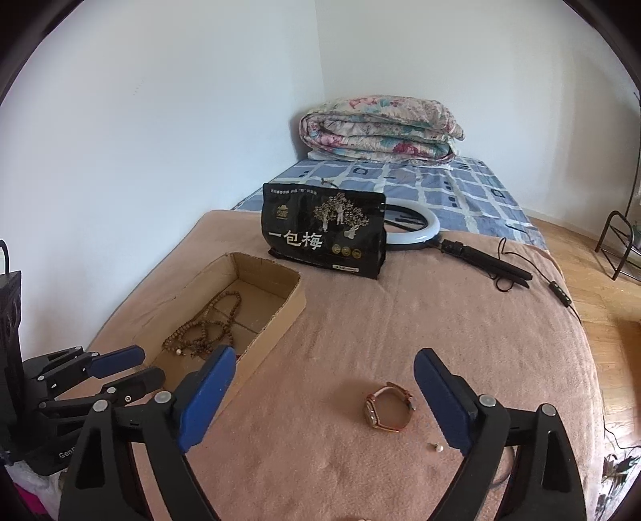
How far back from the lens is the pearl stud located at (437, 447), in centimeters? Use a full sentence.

The pearl stud located at (437, 447) sits 20.9cm from the camera.

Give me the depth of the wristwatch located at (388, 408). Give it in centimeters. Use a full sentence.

In camera coordinates, the wristwatch located at (388, 408) has a depth of 25.8cm.

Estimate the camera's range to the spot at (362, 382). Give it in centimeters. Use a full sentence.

In this image, the depth of the spot at (362, 382) is roughly 28.9cm.

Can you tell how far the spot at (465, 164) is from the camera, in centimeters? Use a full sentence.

The camera's distance to the spot at (465, 164) comes out to 106.2cm.

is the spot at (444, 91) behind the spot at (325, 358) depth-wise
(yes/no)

yes

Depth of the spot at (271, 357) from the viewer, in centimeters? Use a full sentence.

In camera coordinates, the spot at (271, 357) has a depth of 32.8cm.

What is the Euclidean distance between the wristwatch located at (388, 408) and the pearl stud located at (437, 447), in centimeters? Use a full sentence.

The Euclidean distance from the wristwatch located at (388, 408) to the pearl stud located at (437, 447) measures 8.0cm.

